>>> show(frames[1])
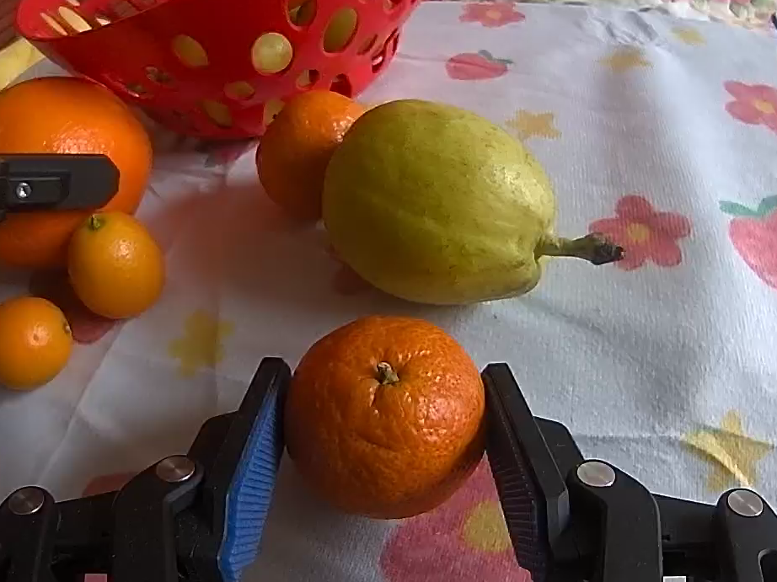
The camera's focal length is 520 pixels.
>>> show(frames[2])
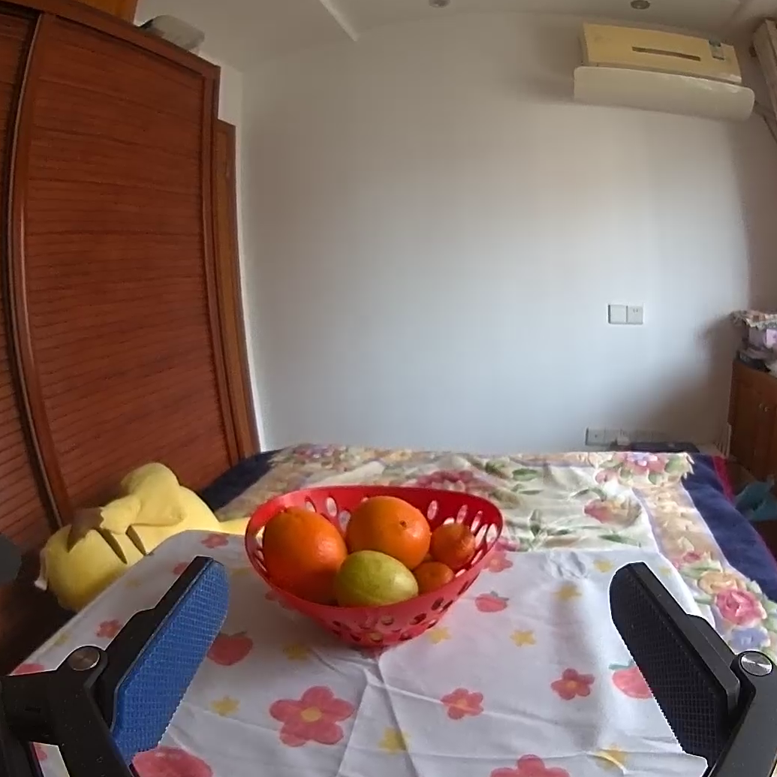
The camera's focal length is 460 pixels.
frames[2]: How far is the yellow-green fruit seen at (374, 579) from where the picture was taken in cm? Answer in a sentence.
I'd estimate 33.8 cm.
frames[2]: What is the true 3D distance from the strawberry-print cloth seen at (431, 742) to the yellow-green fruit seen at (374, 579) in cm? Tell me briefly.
13.7 cm or so.
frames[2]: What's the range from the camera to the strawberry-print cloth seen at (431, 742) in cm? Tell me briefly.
28.8 cm, roughly.
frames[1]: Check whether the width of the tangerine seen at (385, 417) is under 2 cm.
no
